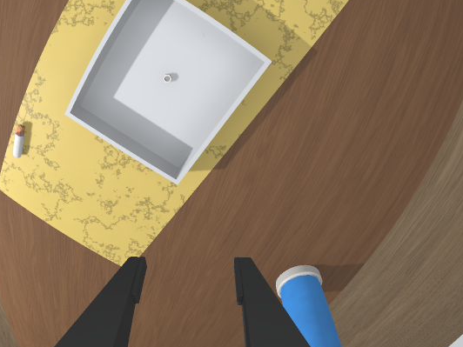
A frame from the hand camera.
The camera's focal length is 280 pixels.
gripper tip distance to the plug:
37.9 centimeters
gripper tip distance to the tray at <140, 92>:
27.3 centimeters
gripper tip distance to pixel <127, 150>:
25.0 centimeters
gripper tip distance to pixel <284, 263>:
41.2 centimeters
